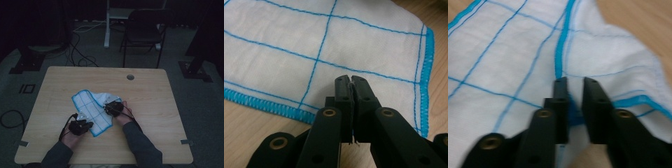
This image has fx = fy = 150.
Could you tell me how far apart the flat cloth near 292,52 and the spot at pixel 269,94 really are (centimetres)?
Approx. 3.9 cm.
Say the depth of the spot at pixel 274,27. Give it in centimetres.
Approx. 13.4 cm.
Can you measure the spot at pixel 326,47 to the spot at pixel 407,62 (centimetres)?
Approx. 7.3 cm.
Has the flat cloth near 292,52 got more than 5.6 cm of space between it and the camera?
Yes.
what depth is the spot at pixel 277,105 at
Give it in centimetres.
Approx. 10.5 cm.
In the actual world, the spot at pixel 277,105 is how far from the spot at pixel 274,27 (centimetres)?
Approx. 7.2 cm.
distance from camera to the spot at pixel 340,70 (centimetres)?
Approx. 12.3 cm.
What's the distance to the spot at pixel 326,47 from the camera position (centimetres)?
Approx. 13.1 cm.
